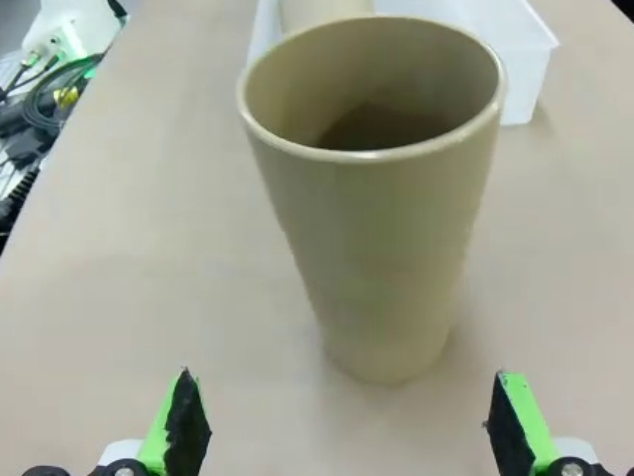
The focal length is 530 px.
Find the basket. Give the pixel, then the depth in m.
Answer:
(515, 19), 0.375 m

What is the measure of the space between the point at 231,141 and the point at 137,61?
8.20 inches

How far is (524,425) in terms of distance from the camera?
10.1 cm

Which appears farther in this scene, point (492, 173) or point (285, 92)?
point (492, 173)

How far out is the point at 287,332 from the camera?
28.5cm

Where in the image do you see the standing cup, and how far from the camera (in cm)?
(372, 179), 13.9 cm

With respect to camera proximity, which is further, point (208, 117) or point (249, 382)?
point (208, 117)

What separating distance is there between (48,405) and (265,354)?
13.4 cm

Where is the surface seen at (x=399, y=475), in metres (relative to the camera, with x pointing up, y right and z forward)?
(-0.109, 0.037, 0.225)

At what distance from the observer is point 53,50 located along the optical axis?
792 millimetres

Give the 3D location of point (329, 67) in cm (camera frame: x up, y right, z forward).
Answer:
(6.2, 0.4, 18.6)

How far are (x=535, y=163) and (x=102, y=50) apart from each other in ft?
2.534

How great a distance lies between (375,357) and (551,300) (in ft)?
0.373

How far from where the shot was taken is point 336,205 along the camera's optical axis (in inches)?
5.93

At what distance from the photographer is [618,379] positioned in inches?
9.22

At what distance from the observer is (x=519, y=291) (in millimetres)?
279

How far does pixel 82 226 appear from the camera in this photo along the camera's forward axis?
365mm

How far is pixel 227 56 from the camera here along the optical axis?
0.499 metres

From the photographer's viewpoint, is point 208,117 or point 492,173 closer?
point 492,173
